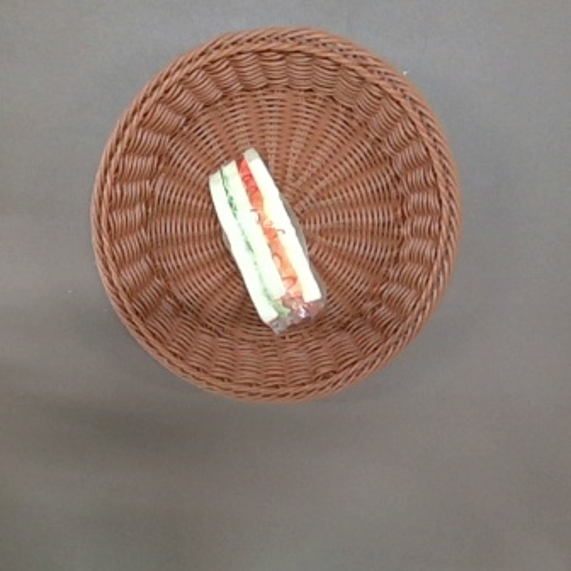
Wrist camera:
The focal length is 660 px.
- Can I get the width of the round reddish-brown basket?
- 29.2 centimeters
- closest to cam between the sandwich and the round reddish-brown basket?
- the sandwich
